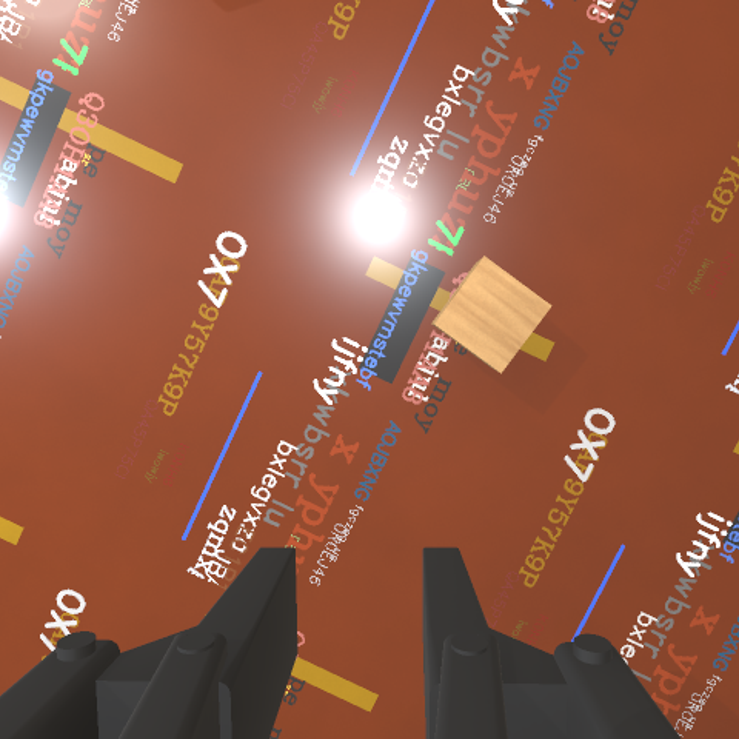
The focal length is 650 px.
The side-to-side move that centers the gripper on point 712,279 is 12.6 cm right.
The forward offset of point 307,421 from the gripper's fingertips along the tool axis is 13.8 cm.
For the jaws to reach the block, they need to travel 3.8 cm right, 5.3 cm up and 11.0 cm forward.
The side-to-side move that centers the gripper on point 307,421 is 3.2 cm left.
The forward distance from the fingertips along the tool axis to point 712,279 is 13.9 cm.
